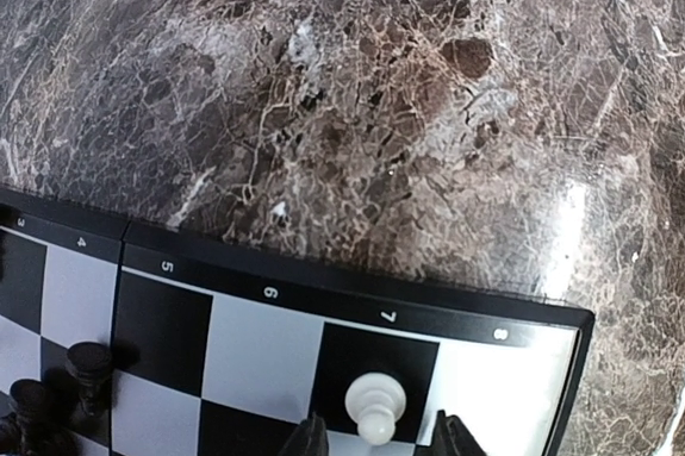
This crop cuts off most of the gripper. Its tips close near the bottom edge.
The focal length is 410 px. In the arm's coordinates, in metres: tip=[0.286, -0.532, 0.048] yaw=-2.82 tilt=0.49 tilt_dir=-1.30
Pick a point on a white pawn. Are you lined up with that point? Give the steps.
White pawn: at (374, 401)
Spot straight below the gripper: (381, 434)
Offset right in the picture ≈ -0.002 m
Offset up in the picture ≈ 0.008 m
Picture right, in the arm's axes = (cos(yaw), sin(yaw)) = (cos(-2.82), sin(-2.82)) = (-0.949, -0.316)
Picture up, in the arm's axes = (-sin(yaw), cos(yaw)) = (0.316, -0.949)
Move = offset right * picture right + offset up * picture up = -0.002 * (-0.949, -0.316) + 0.008 * (0.316, -0.949) = (0.004, -0.007) m
Goal = tip + move = (0.286, -0.532) + (0.004, -0.007) = (0.290, -0.539) m
Distance to move = sqrt(0.004^2 + (-0.007)^2) = 0.008 m
Lined up (within 0.02 m)? 0.008 < 0.02, so yes
